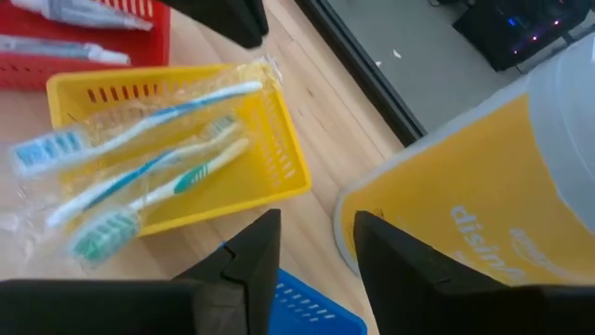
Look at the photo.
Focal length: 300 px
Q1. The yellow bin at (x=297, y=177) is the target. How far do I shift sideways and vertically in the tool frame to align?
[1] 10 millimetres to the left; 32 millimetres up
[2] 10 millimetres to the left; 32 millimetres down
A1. [2]

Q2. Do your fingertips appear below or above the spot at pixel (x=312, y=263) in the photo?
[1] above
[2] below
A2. [1]

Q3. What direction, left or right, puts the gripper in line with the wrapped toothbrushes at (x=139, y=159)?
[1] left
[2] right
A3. [1]

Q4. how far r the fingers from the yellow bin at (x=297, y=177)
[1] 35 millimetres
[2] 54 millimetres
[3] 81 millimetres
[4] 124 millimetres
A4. [4]

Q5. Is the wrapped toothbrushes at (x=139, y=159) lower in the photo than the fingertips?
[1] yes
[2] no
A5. [2]

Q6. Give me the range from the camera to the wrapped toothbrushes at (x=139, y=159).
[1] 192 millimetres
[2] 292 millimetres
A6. [1]

